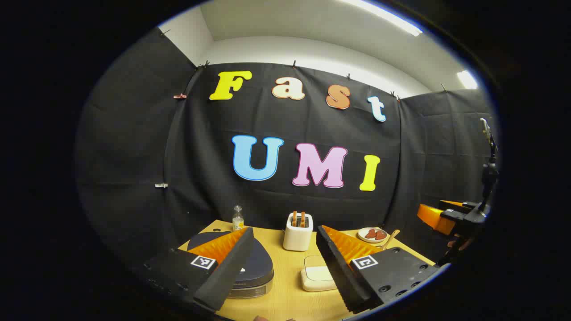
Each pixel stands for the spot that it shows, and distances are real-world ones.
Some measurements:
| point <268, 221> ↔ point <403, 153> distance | 48.1 inches. |
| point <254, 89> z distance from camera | 36.3 inches. |
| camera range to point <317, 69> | 37.9 inches. |
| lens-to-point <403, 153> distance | 34.9 inches. |
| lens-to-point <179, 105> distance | 32.6 inches. |
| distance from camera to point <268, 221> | 34.2 inches. |
